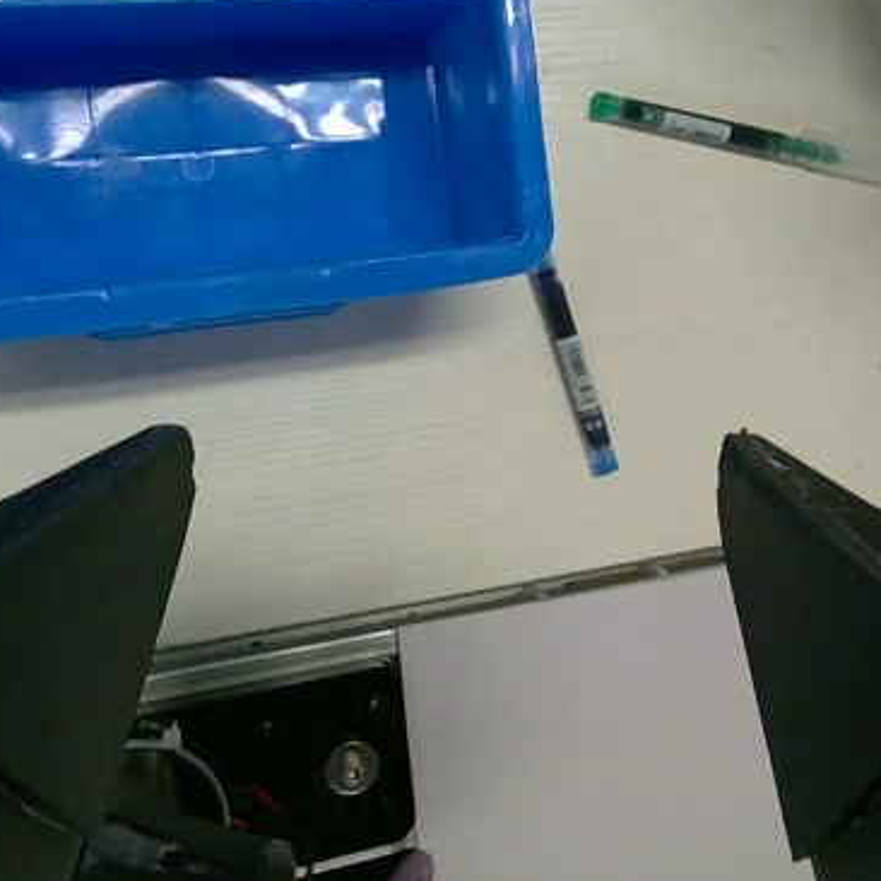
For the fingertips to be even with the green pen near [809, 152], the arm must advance 9.3 inches.
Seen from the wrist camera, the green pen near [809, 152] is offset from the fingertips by 5.6 inches to the right.
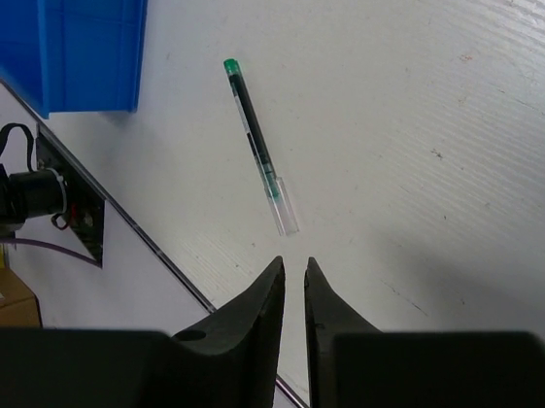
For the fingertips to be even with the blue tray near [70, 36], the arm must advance 9.3 inches.
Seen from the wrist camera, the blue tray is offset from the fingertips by 7.7 inches to the left.
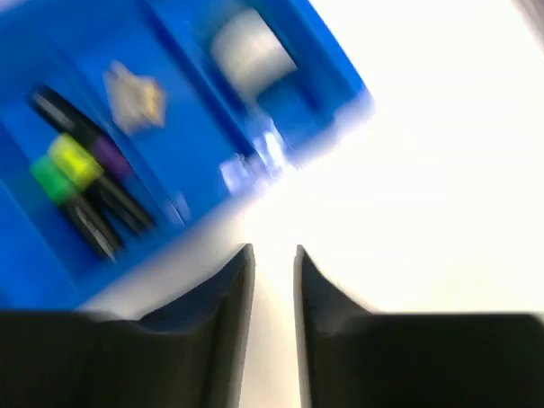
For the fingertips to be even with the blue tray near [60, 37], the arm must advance 8.6 inches.
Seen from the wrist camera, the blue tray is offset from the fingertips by 7.4 inches to the left.
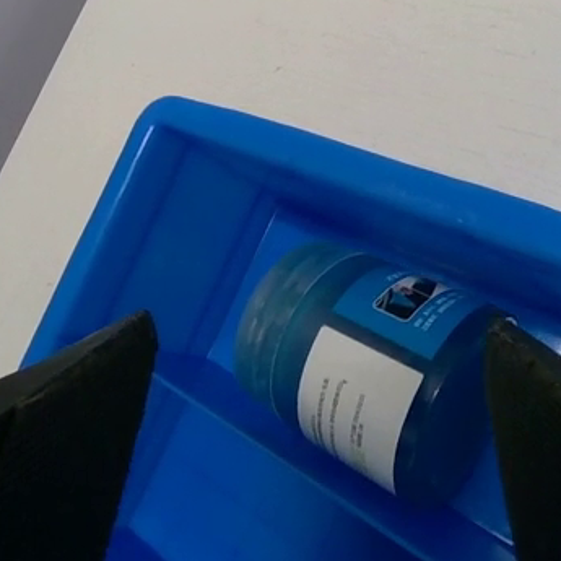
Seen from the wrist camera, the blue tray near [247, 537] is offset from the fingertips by 1.3 inches to the left.
